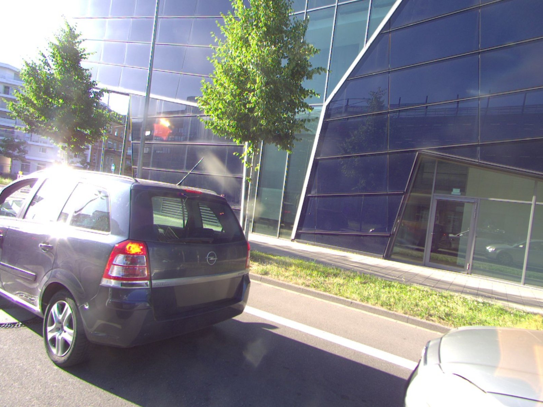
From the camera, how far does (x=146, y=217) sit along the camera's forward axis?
9.25 ft

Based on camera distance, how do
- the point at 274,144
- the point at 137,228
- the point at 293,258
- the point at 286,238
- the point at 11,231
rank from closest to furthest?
1. the point at 137,228
2. the point at 11,231
3. the point at 274,144
4. the point at 293,258
5. the point at 286,238

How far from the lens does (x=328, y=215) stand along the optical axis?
12.3 meters

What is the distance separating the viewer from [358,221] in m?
11.6

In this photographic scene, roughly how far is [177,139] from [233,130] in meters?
10.5

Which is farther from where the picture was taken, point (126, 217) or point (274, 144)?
point (274, 144)

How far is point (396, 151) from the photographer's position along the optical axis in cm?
1097

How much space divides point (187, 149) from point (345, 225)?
914 centimetres

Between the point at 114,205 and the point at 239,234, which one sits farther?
the point at 239,234

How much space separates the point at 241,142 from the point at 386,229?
5821 mm

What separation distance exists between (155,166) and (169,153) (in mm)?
1248

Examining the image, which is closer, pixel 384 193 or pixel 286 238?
pixel 384 193

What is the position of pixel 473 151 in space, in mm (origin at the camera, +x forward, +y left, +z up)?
(9667, -6025, 1492)

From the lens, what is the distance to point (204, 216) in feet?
10.7

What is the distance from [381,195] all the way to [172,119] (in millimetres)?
11582

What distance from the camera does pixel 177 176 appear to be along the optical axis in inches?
676

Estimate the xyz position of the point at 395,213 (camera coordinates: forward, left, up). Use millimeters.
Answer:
(10851, -4101, -329)

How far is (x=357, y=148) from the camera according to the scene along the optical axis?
11.8 meters

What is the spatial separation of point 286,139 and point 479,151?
238 inches

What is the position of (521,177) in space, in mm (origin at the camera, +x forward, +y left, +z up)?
(9284, -7251, 735)

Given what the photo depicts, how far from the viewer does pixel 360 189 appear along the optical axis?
11.7 metres

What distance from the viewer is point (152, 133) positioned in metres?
18.6

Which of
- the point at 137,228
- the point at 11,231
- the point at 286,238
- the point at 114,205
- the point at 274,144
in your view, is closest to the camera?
the point at 137,228
